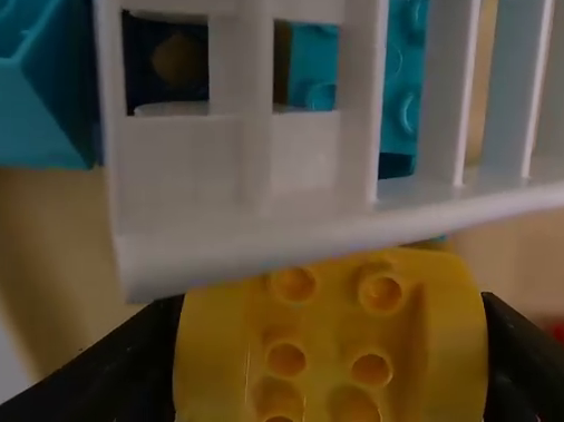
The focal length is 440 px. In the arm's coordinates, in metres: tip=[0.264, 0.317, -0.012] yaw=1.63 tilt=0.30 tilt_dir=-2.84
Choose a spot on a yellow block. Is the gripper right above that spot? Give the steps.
Yellow block: at (332, 317)
Where the gripper would land: (326, 316)
Offset right in the image: about 0.003 m
Offset up in the image: about 0.010 m
Image right, in the arm's axes = (cos(yaw), sin(yaw)) = (cos(1.63), sin(1.63)) = (-0.059, 0.998)
Image up, in the arm's axes = (-sin(yaw), cos(yaw)) = (-0.998, -0.059)
Move = offset right * image right + offset up * image up = 0.003 * (-0.059, 0.998) + 0.010 * (-0.998, -0.059) = (-0.010, 0.002) m
Goal = tip + move = (0.264, 0.317) + (-0.010, 0.002) = (0.254, 0.319) m
Length of the move = sqrt((-0.010)^2 + 0.002^2) = 0.010 m
Lined up (within 0.02 m)? 0.010 < 0.02, so yes
